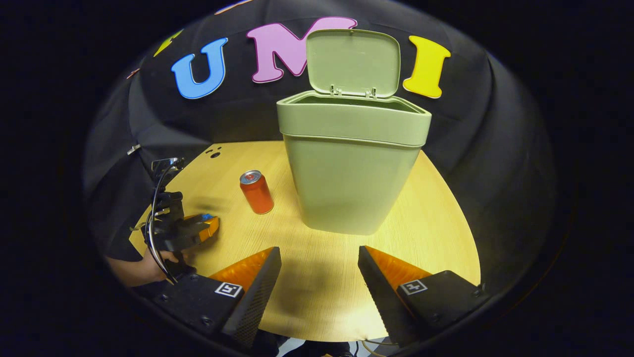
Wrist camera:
Question: How far from the camera would you say the open bin at column 353, row 163 is, in millimetres?
Answer: 198 millimetres.

Question: Between the point at column 251, row 251 and the point at column 218, row 208, what's closest to the camera?
Answer: The point at column 251, row 251.

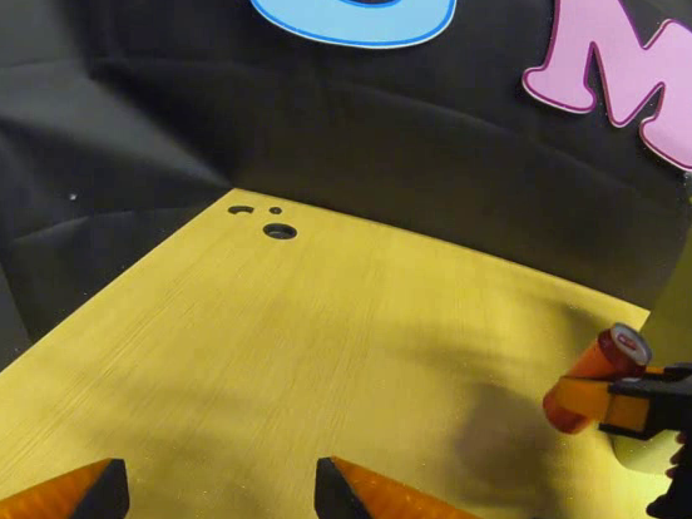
Question: How far from the camera would you say the point at column 10, row 507 is, in millimetres?
Answer: 65 millimetres.

Question: Between the point at column 201, row 493 and the counter at column 227, row 366, what's closest to the camera?
Answer: The point at column 201, row 493.

